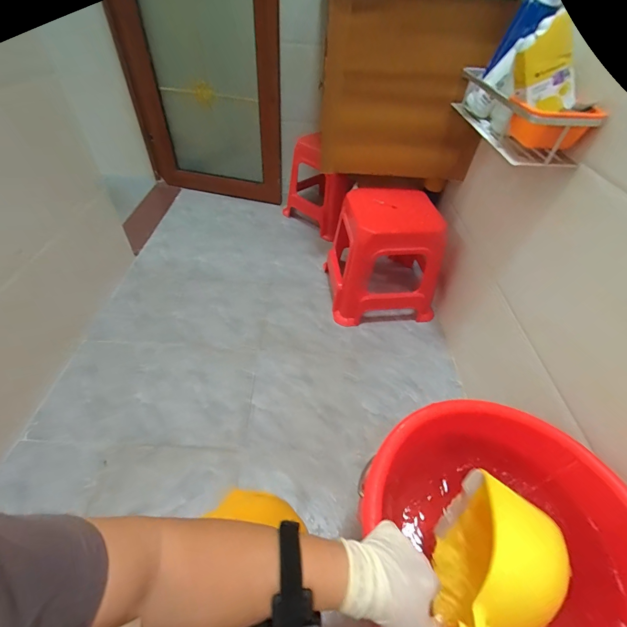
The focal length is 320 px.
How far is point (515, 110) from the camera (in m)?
0.631
